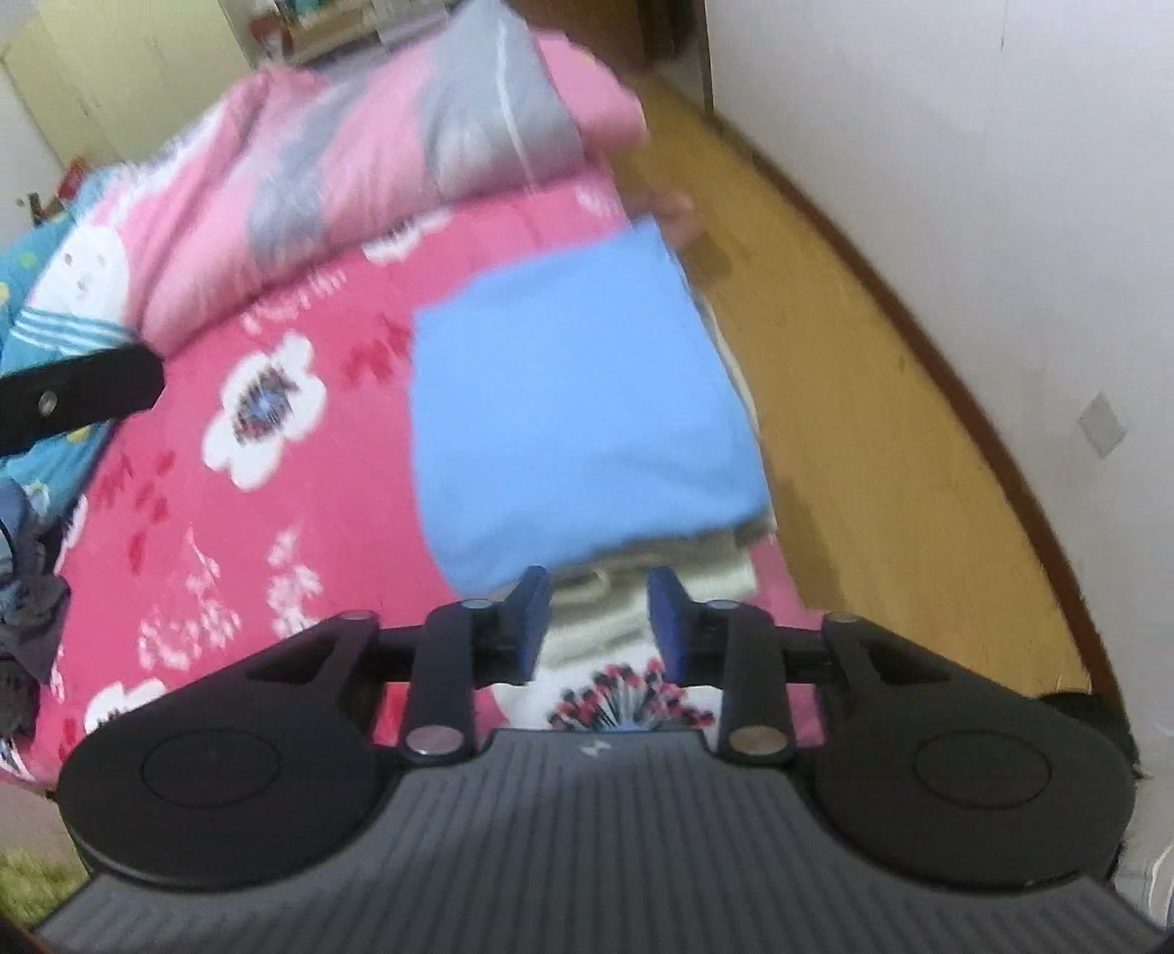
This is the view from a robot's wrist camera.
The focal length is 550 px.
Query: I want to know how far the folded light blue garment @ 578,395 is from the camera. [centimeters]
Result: ~36.5 cm.
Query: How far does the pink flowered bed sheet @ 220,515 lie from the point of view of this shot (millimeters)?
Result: ~560 mm.
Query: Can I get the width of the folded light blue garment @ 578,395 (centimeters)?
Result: ~23.2 cm.
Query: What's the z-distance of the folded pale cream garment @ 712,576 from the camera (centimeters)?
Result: ~39.4 cm.
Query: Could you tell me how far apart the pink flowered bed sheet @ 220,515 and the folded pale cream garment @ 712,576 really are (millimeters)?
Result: ~580 mm.
